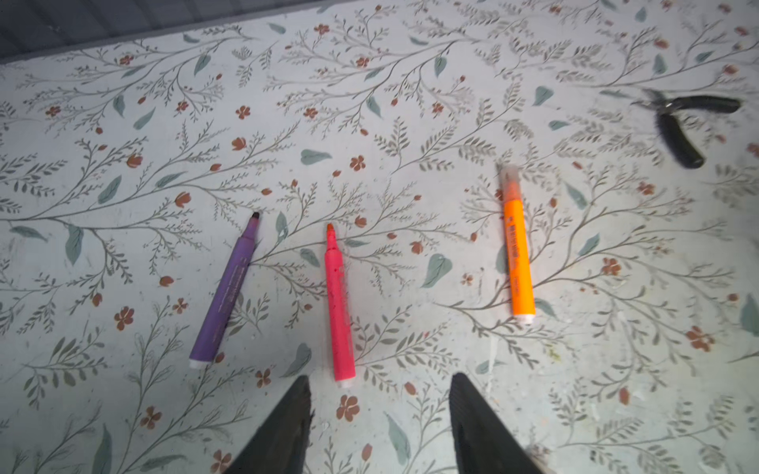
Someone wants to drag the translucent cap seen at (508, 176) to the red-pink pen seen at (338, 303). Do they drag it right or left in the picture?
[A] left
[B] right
A
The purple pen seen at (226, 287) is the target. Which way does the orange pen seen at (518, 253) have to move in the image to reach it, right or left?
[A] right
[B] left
B
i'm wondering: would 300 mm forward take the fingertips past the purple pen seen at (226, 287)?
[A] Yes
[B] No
A
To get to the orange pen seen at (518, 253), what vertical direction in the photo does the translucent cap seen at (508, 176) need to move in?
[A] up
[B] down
B
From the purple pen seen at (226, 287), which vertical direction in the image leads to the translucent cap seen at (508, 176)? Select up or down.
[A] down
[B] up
B
